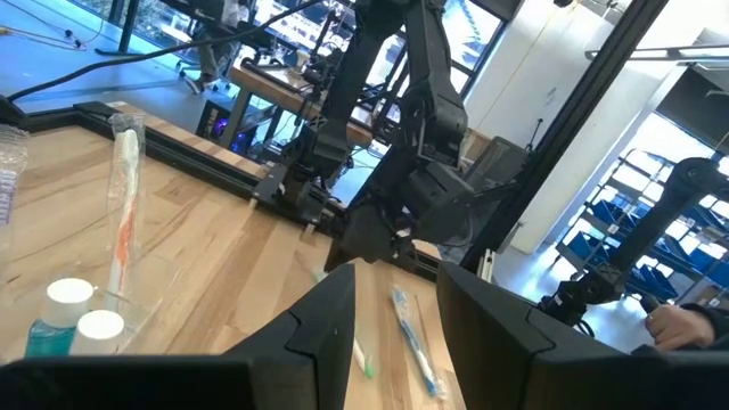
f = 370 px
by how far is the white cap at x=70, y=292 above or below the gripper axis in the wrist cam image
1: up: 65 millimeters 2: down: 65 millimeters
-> 2
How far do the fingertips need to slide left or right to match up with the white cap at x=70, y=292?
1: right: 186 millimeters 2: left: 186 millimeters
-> 2
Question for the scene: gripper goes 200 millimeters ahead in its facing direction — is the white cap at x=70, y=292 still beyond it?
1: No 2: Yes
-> 1
